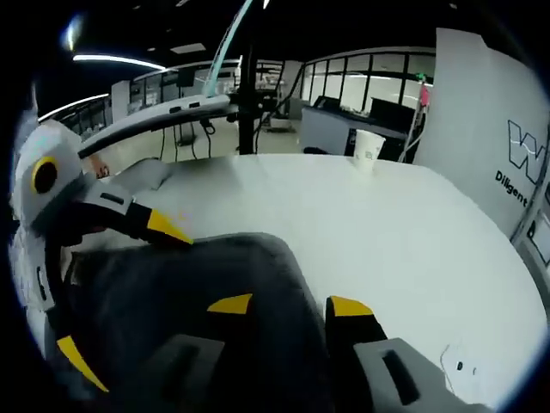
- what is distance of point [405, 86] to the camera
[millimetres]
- Approximately 2134 millimetres.
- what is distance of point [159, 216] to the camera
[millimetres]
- Approximately 130 millimetres.
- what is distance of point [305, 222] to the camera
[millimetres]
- Approximately 217 millimetres.
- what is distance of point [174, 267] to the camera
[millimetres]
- Approximately 138 millimetres.
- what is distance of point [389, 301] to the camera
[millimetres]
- Approximately 136 millimetres.
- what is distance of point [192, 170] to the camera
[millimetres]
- Approximately 304 millimetres.
